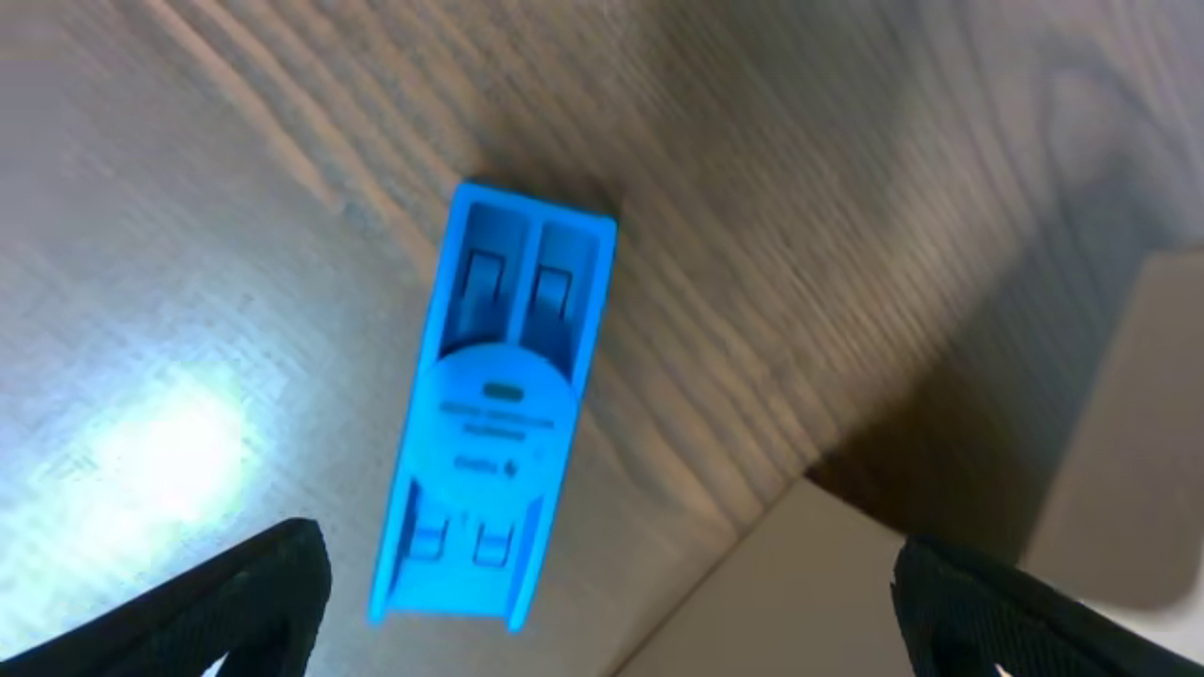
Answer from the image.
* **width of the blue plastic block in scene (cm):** 5
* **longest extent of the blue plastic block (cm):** 14
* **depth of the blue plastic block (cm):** 19
